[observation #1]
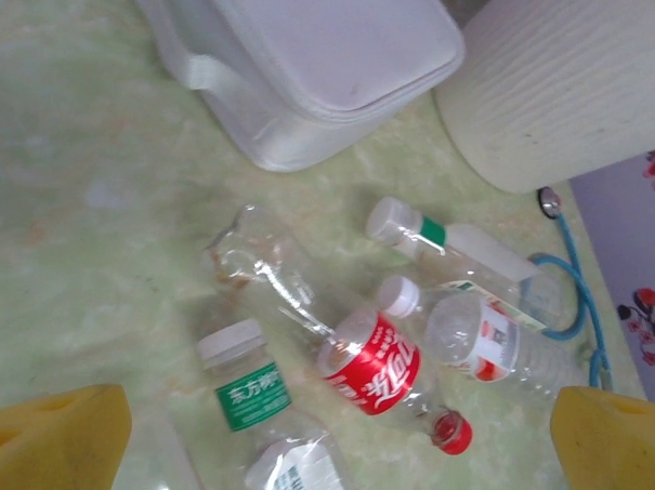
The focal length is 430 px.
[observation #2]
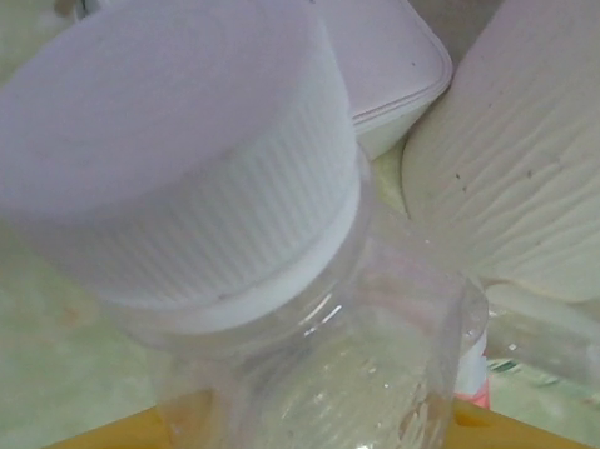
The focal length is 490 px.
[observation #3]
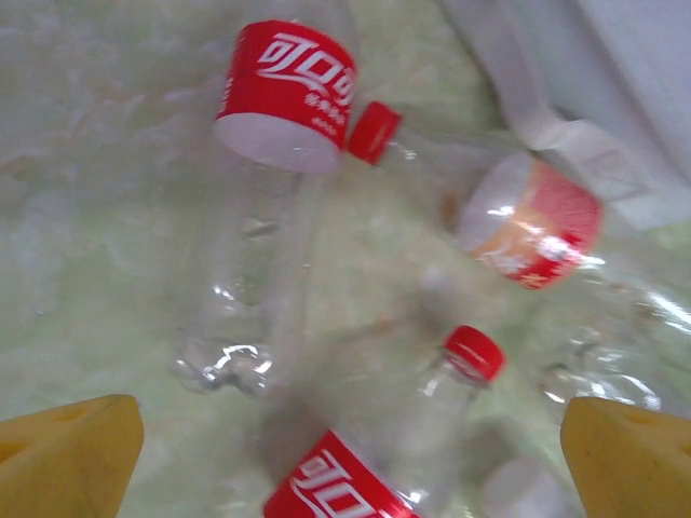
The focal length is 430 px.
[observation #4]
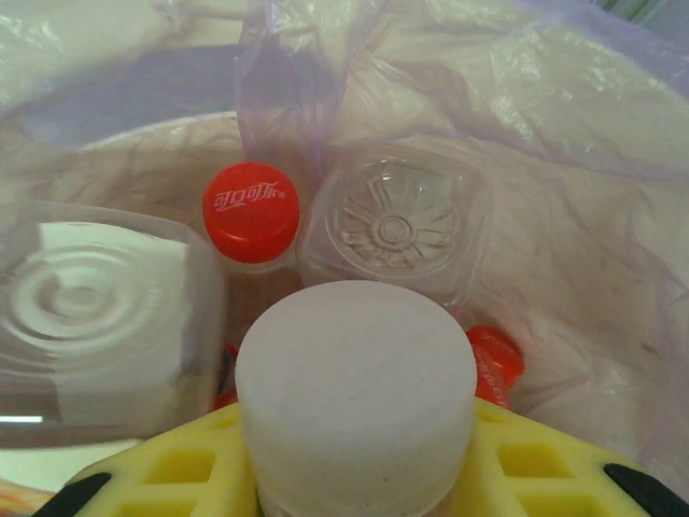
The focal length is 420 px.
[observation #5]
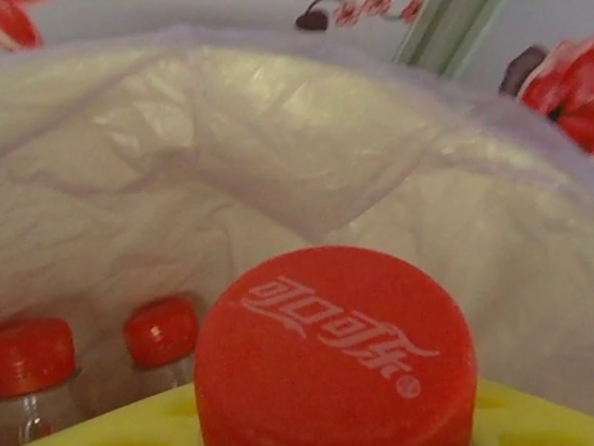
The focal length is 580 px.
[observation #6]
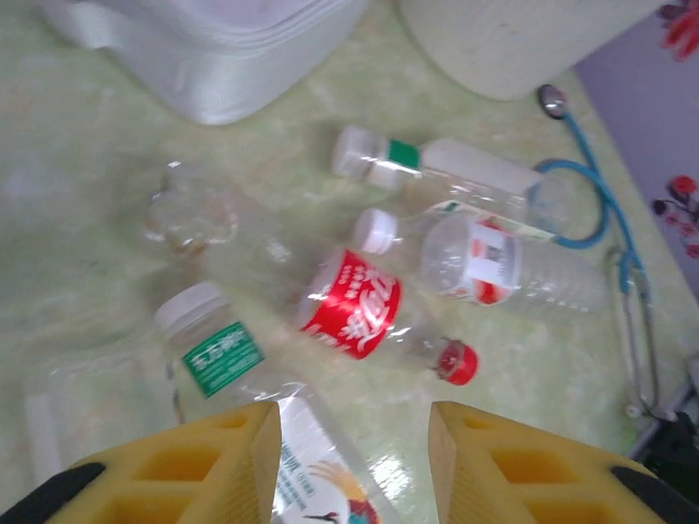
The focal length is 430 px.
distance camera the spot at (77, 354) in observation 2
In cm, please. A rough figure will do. 31
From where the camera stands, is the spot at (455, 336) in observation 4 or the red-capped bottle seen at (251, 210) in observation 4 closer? spot at (455, 336) in observation 4
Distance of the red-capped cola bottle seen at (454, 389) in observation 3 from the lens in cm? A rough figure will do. 24
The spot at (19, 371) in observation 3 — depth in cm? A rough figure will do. 20
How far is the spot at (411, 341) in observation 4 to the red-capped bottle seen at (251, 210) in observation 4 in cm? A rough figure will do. 7
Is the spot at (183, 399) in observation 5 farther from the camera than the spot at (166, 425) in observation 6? Nope.
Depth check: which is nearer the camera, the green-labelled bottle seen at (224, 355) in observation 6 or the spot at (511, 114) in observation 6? green-labelled bottle seen at (224, 355) in observation 6
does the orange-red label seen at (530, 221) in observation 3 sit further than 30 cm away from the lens Nope.
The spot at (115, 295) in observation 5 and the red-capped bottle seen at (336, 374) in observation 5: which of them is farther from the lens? spot at (115, 295) in observation 5
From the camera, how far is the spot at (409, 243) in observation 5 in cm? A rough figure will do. 22
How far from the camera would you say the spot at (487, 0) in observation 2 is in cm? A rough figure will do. 59
